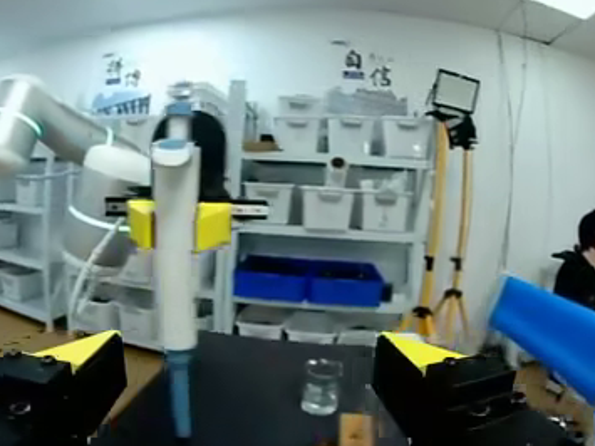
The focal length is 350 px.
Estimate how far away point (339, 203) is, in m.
1.845
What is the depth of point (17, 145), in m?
0.507
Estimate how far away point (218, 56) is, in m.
2.586
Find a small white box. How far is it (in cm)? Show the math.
Pixel: (295, 131)
Edges: (275, 135), (319, 135)
Size in the image = 319 - 275 = 44 px
Real size: about 25.9 cm
Distance = focal length * real size / size in the image = 350 * 25.9 / 44 = 206.0 cm
